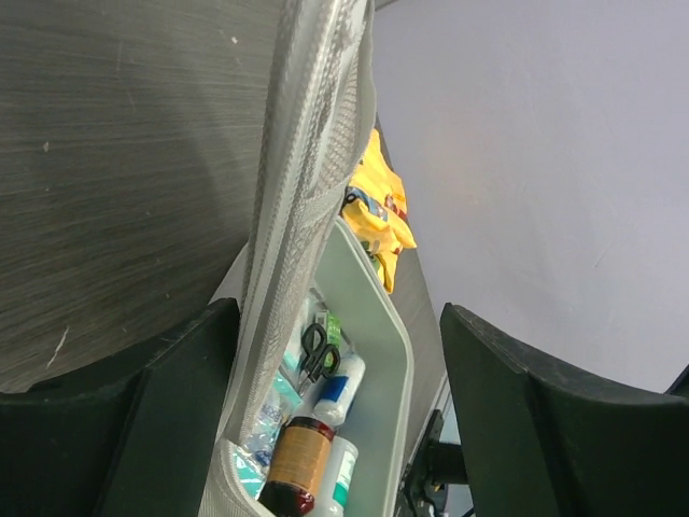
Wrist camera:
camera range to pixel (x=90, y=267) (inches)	10.6
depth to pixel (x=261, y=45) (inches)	19.5
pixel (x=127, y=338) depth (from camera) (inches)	11.1
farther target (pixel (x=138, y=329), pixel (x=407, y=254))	pixel (x=407, y=254)
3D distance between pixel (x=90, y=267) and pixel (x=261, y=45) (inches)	13.7
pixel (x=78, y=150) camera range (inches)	10.9
